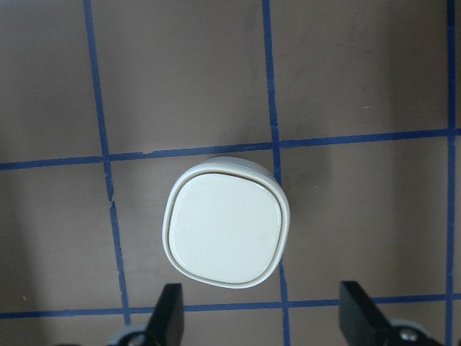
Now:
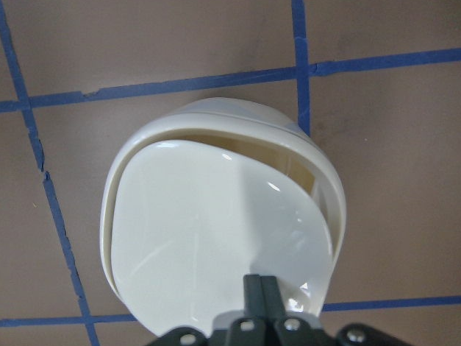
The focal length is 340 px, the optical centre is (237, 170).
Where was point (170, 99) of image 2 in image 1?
[196, 159]
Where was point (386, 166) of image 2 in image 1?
[329, 204]
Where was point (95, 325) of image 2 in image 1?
[130, 315]
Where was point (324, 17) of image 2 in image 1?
[288, 115]
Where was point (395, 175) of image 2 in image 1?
[336, 210]
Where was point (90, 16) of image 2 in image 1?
[153, 110]
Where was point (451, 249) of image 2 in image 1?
[377, 262]
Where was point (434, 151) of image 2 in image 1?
[359, 195]
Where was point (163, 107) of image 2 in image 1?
[191, 163]
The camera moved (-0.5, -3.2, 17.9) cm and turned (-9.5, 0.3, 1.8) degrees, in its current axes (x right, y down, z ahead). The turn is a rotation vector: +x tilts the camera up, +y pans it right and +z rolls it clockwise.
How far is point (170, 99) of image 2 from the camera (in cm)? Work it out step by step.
Same point in image 1: (196, 159)
Lens distortion: small
With the camera's turn undone = (196, 159) rotated by (9.5, -0.3, -1.8) degrees = (192, 103)
Parallax in x = 192 - 170 = 22 px
Pixels from centre = 192 - 237 = -45 px
Depth = (focal length × move right - pixels from centre × move ahead) / parallax = (340 × (-0.5) - (-45) × 17.9) / 22 = (-170 - (-805.5)) / 22 = 635.5 / 22 = 28.9 cm
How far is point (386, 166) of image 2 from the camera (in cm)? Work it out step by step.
Same point in image 1: (329, 204)
Lens distortion: small
With the camera's turn undone = (329, 204) rotated by (9.5, -0.3, -1.8) degrees = (327, 145)
Parallax in x = 327 - 386 = -59 px
Pixels from centre = 327 - 237 = 90 px
Depth = (focal length × move right - pixels from centre × move ahead) / parallax = (340 × (-0.5) - 90 × 17.9) / (-59) = (-170 - 1611) / (-59) = -1781 / (-59) = 30.2 cm
